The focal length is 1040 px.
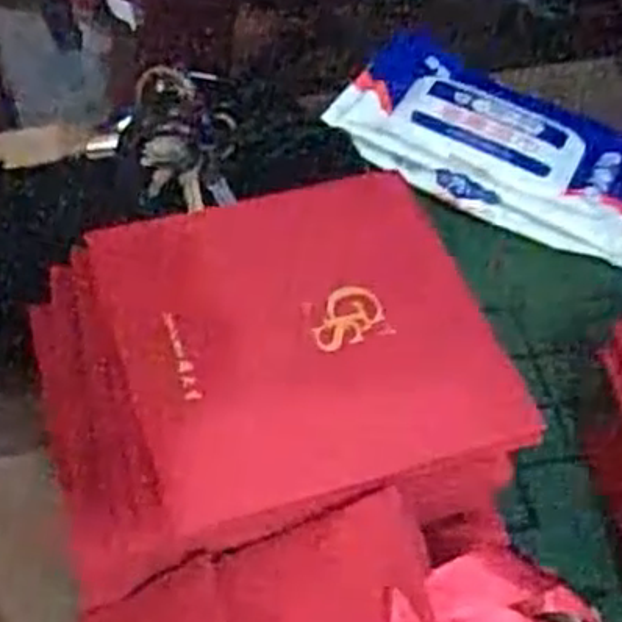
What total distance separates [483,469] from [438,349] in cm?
4.8

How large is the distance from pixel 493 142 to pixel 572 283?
83 millimetres

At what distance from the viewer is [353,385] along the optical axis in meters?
0.393

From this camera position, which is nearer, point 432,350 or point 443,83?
point 432,350

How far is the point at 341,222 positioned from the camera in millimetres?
432

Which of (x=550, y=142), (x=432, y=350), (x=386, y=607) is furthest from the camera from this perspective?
(x=550, y=142)

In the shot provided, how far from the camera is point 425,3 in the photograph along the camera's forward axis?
0.599 metres

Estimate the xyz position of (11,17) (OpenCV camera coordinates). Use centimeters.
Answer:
(-32.7, -32.0, 111.7)

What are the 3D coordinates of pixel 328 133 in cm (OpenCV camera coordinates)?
(0.9, -9.0, 53.3)

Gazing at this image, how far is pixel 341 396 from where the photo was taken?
392mm

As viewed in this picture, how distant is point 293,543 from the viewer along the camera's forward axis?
1.177 ft

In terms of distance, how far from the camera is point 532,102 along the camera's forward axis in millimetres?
569

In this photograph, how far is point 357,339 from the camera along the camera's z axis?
0.400 m

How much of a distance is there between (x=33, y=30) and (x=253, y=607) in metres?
0.922

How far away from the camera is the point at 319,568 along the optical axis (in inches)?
13.82

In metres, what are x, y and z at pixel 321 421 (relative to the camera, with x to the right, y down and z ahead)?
(0.004, 0.042, 0.390)

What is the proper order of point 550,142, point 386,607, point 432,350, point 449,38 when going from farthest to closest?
1. point 449,38
2. point 550,142
3. point 432,350
4. point 386,607

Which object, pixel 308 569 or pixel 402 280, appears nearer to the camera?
pixel 308 569

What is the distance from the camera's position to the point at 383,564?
0.343m

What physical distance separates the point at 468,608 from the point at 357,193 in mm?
182

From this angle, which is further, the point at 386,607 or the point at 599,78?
the point at 599,78

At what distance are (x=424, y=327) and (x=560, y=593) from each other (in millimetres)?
108

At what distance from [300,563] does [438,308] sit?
11.5 centimetres
